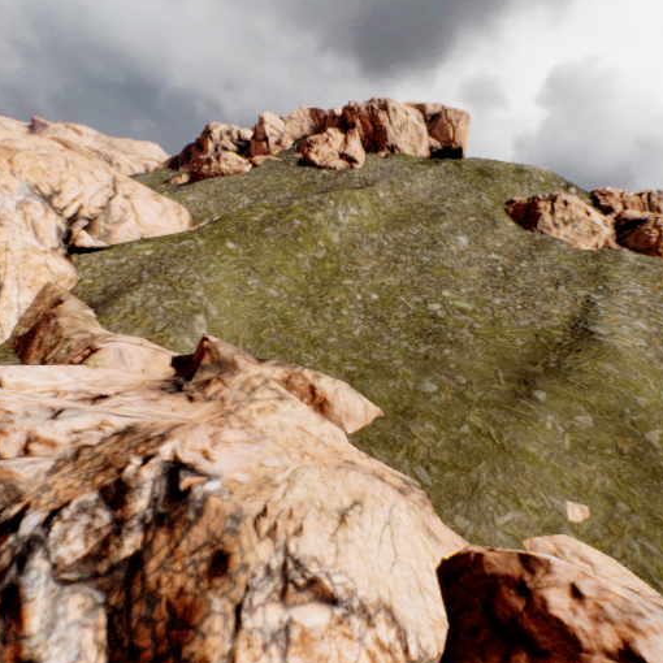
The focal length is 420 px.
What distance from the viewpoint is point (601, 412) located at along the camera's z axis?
23.0 meters

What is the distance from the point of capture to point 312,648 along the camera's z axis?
8.98 meters

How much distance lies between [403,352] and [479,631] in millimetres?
21215

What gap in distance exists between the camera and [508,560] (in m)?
10.8

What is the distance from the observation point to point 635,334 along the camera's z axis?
31049mm

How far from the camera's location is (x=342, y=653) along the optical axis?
30.1ft

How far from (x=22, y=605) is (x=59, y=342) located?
19837 millimetres

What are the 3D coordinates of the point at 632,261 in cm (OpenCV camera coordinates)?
(3492, -808, 4671)

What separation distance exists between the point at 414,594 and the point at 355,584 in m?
1.93

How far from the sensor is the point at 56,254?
33018 mm

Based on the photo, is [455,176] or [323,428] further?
[455,176]

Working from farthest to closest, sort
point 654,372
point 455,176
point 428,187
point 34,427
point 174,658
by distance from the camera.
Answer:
point 455,176 > point 428,187 > point 654,372 > point 34,427 > point 174,658

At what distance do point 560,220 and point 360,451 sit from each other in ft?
171

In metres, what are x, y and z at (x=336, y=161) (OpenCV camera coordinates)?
(0.96, -31.75, 77.47)

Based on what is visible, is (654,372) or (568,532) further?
(654,372)

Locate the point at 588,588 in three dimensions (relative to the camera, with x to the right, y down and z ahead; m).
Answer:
(6.12, 6.11, 9.72)

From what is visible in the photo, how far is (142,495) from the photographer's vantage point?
1067 cm

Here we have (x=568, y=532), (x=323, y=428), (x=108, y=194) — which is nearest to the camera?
(x=568, y=532)

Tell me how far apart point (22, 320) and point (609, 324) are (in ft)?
141

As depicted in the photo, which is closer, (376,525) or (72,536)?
(72,536)

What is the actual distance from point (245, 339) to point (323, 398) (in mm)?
9905

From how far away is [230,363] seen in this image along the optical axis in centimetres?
2335

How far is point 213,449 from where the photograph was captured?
39.6 feet
